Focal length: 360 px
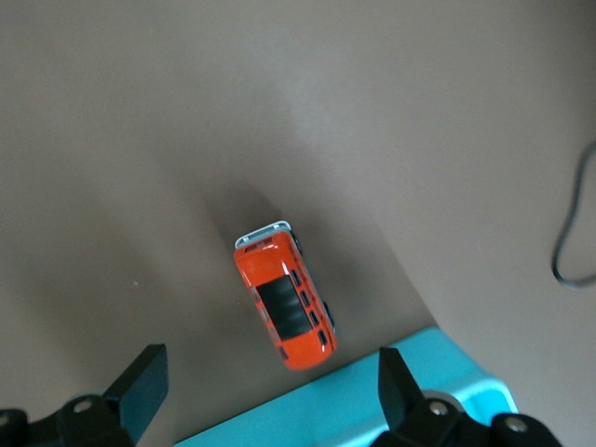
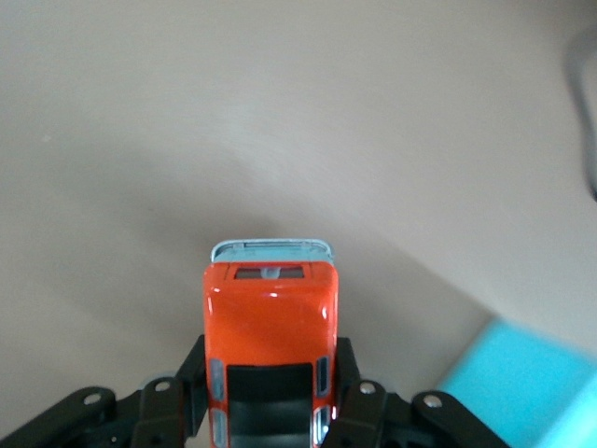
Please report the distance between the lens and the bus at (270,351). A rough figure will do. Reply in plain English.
About 119 mm from the camera.
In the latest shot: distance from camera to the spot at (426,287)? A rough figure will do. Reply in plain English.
I'd estimate 275 mm.
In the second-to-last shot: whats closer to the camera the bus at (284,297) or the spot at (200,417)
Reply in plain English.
The bus at (284,297) is closer to the camera.
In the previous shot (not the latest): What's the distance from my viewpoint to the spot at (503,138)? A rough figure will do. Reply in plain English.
The depth is 306 mm.
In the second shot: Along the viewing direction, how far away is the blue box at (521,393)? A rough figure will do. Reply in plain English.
That's 201 mm.
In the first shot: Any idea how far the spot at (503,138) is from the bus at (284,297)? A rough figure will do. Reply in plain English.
Somewhere around 229 mm.
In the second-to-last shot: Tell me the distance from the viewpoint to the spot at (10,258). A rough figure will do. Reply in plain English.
Approximately 320 mm.
